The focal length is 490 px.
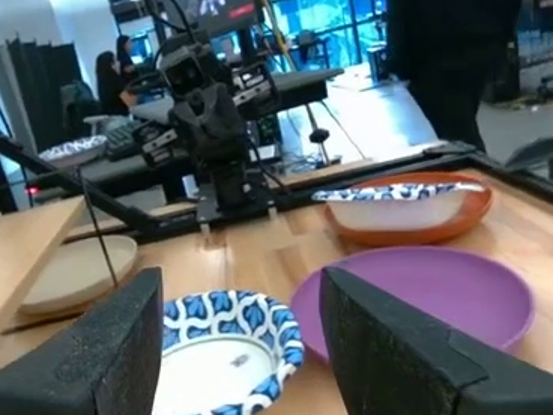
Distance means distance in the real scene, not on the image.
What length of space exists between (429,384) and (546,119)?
14.324 ft

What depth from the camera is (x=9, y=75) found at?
4213 mm

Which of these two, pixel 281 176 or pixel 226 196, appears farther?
pixel 281 176

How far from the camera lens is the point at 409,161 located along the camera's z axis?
2.731ft

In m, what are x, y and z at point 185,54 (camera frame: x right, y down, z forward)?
(-0.109, -0.182, 0.569)

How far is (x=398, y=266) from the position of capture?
1.704 ft

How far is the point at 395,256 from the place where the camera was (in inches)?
20.69

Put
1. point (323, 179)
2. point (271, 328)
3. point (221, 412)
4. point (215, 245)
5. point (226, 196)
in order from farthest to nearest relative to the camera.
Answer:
point (323, 179) > point (226, 196) > point (215, 245) > point (271, 328) > point (221, 412)

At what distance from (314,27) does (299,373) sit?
4.96 meters

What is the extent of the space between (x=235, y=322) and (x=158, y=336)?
0.38m

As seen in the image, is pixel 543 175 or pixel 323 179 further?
pixel 323 179

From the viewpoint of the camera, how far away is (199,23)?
129.0 centimetres

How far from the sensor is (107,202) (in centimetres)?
72.9

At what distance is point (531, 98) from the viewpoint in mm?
4494

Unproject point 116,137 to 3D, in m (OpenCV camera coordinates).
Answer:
(-0.415, -0.181, 1.214)

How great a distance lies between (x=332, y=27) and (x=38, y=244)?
5003 mm

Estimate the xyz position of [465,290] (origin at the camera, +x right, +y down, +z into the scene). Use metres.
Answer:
(0.166, 0.074, 0.465)

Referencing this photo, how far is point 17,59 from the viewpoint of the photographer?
422.7 cm

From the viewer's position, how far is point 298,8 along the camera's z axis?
4889 millimetres

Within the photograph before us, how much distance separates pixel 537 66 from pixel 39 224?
5164 mm

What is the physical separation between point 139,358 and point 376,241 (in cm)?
52.3

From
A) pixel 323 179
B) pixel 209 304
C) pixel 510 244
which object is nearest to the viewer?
pixel 209 304
